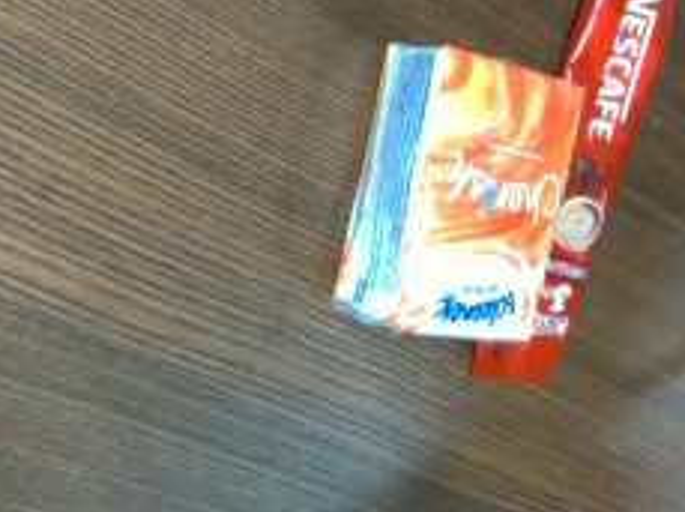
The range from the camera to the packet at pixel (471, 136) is 0.247 meters.
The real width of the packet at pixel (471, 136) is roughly 0.052 meters.
